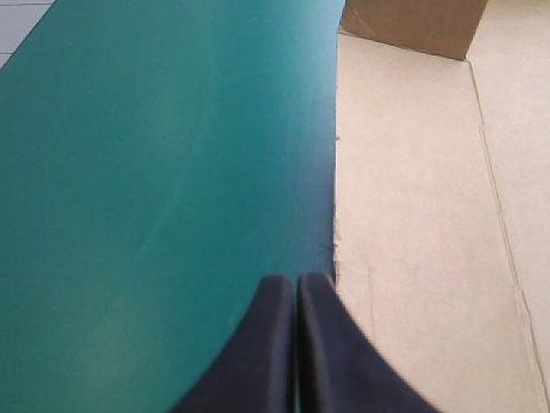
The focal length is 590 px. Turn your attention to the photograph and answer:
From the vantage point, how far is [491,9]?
0.547m

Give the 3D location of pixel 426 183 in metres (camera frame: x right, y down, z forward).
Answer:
(0.100, -0.015, 0.391)

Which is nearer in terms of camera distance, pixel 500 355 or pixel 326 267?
pixel 500 355

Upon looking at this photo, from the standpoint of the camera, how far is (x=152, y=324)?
1.085ft

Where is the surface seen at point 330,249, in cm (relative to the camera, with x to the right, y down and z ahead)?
(3.3, 2.6, 35.7)

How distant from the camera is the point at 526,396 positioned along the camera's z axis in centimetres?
28.4

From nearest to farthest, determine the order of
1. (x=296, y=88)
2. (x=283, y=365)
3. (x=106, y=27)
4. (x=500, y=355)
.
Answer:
1. (x=283, y=365)
2. (x=500, y=355)
3. (x=296, y=88)
4. (x=106, y=27)

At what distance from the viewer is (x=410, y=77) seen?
47.6 cm

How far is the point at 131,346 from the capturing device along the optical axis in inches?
12.68

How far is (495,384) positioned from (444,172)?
5.98 inches

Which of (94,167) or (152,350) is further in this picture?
(94,167)

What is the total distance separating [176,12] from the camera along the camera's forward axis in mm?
602

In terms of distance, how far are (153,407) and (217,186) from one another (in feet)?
0.513

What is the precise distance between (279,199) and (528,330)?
0.544 feet

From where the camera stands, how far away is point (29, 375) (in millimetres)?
315

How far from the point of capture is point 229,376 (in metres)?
0.082

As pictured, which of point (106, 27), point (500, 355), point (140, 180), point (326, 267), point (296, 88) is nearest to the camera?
point (500, 355)

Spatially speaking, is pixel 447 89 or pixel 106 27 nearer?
pixel 447 89

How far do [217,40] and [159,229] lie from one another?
0.244 meters

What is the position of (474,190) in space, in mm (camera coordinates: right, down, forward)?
(129, -10, 382)

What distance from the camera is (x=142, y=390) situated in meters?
0.303

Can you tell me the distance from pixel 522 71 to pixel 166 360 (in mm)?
354

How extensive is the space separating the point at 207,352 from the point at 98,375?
2.18 inches
